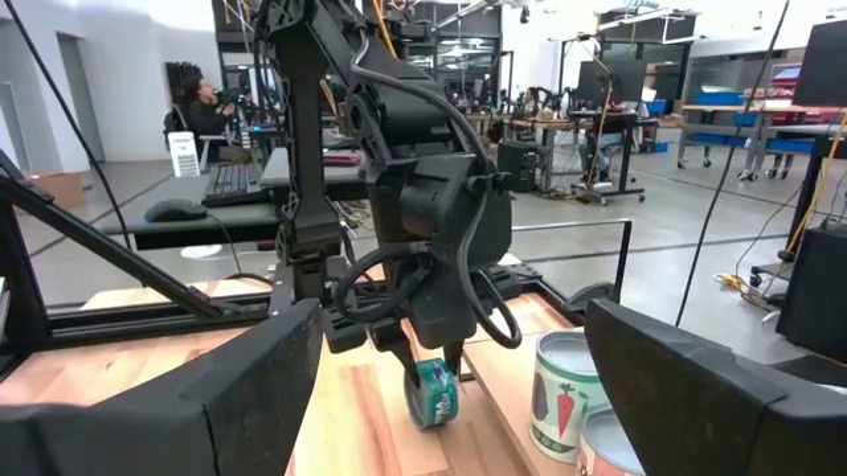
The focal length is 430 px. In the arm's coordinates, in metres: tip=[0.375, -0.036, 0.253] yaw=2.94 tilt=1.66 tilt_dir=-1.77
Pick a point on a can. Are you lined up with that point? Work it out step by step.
Can: at (569, 394)
Going straight down, the gripper lands: below the picture
Offset right in the picture ≈ 0.098 m
Offset up in the picture ≈ 0.169 m
Picture right, in the arm's axes = (cos(yaw), sin(yaw)) = (cos(2.94), sin(2.94)) = (-0.980, 0.200)
Picture up, in the arm's axes = (-sin(yaw), cos(yaw)) = (-0.200, -0.980)
Move = offset right · picture right + offset up · picture up = 0.098 · (-0.980, 0.200) + 0.169 · (-0.200, -0.980) = (-0.130, -0.146) m
Target = tip + move = (0.375, -0.036) + (-0.130, -0.146) = (0.245, -0.182) m
Distance to move = √((-0.130)² + (-0.146)²) = 0.195 m
Lined up (within 0.02 m)? 0.195 ≥ 0.02, so no
